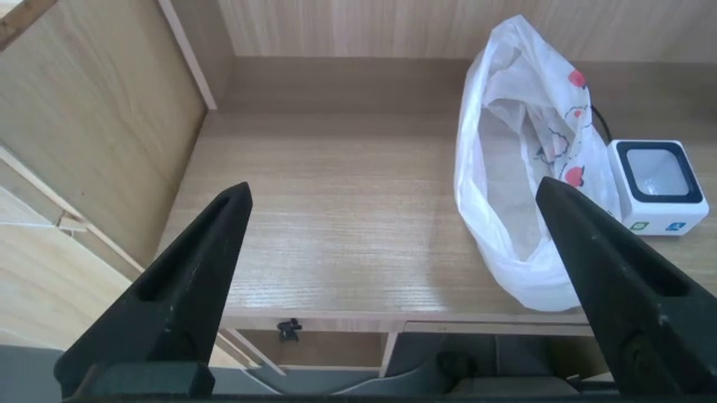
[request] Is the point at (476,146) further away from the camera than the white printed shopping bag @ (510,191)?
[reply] no
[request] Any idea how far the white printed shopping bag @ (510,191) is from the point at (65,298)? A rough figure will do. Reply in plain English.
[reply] Estimated: 66 cm.
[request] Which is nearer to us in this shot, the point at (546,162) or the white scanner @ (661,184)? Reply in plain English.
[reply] The nearer one is the white scanner @ (661,184).
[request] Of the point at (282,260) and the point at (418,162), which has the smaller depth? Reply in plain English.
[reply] The closer one is the point at (282,260).
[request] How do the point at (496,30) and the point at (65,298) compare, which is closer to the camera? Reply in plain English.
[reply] The point at (496,30) is the nearer one.
